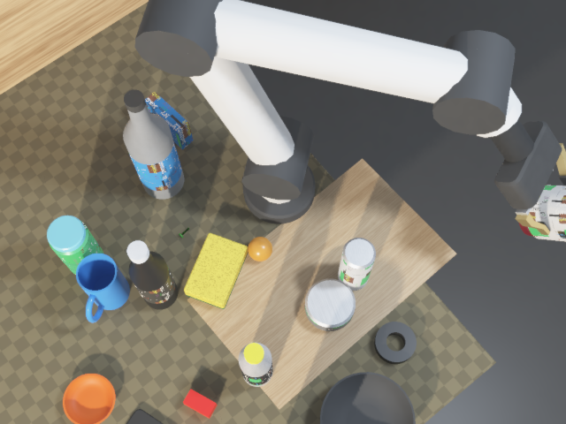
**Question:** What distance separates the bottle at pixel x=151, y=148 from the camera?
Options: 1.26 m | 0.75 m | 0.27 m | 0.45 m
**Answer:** 1.26 m

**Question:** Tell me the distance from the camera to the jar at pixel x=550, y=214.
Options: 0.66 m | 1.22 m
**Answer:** 1.22 m

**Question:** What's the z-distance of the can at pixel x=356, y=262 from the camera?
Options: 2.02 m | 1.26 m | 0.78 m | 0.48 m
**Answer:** 1.26 m

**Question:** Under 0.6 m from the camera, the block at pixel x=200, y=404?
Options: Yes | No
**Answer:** No

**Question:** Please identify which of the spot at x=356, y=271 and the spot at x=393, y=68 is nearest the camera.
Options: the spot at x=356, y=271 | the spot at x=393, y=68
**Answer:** the spot at x=393, y=68

